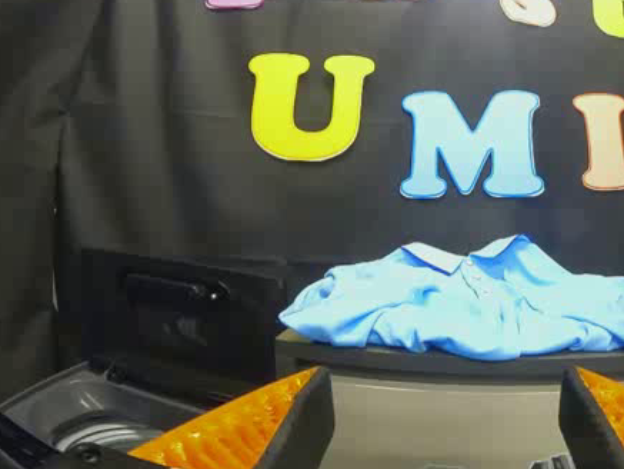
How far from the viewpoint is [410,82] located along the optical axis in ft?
3.657

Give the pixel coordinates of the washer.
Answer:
(83, 418)

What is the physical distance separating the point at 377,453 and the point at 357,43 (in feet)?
3.664

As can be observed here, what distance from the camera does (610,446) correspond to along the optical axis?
0.087 m

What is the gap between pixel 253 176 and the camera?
3.852 feet

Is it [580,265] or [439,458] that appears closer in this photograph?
[439,458]

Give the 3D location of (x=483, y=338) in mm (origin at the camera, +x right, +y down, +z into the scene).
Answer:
(120, 89, 318)

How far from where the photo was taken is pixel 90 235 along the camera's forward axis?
3.634 feet

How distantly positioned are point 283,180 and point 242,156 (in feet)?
0.428

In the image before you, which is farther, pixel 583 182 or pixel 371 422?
pixel 583 182

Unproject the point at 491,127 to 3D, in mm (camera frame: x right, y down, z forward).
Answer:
(434, -302, 1059)

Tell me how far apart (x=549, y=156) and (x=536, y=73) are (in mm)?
264

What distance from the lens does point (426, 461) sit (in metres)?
0.335

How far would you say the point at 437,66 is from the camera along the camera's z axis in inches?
43.19

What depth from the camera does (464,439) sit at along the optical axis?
323 millimetres

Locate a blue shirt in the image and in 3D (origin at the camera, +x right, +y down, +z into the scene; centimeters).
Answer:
[497,302], at (17.0, 7.6, 41.0)

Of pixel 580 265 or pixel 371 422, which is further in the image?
pixel 580 265

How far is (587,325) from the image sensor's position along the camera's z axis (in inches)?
12.05

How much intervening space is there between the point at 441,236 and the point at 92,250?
0.782 meters
